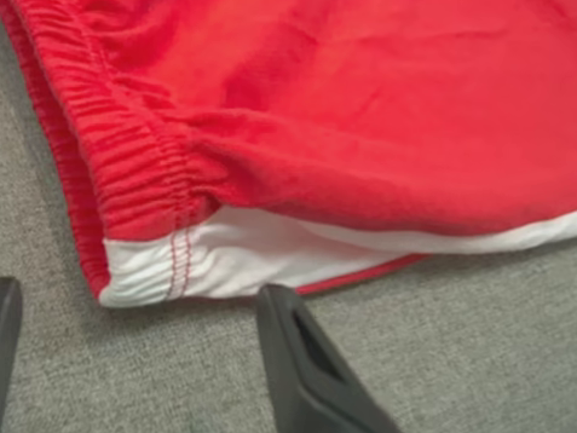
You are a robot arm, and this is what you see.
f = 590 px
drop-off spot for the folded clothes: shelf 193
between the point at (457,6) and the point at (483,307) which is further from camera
The point at (457,6).
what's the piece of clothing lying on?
a grey fabric surface
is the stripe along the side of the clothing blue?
no, it's white
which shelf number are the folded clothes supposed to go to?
shelf 193
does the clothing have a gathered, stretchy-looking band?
yes, one edge has a gathered, stretchy-looking band.
